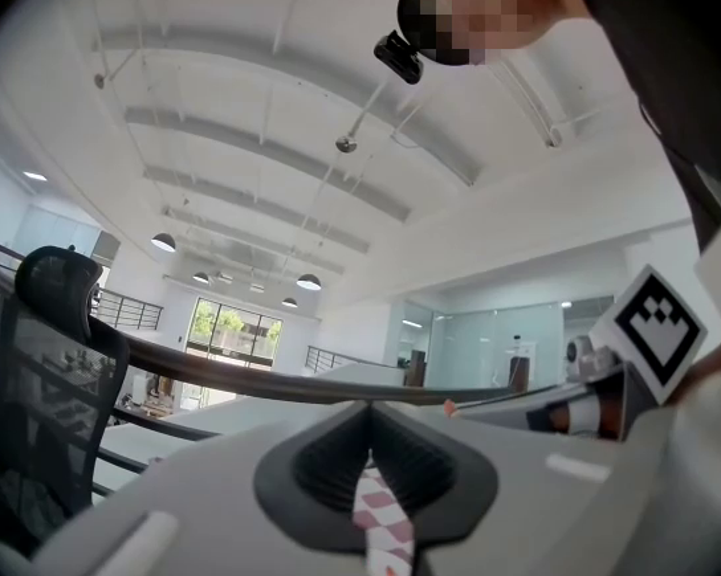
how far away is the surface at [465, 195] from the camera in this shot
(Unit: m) 2.678 m
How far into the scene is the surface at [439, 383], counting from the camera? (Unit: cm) 398.9 cm
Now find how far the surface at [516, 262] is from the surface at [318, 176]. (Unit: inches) 116.2 in
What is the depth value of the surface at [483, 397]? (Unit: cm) 95.9 cm
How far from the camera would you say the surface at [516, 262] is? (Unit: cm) 180.6 cm
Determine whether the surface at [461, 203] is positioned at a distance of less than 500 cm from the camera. yep
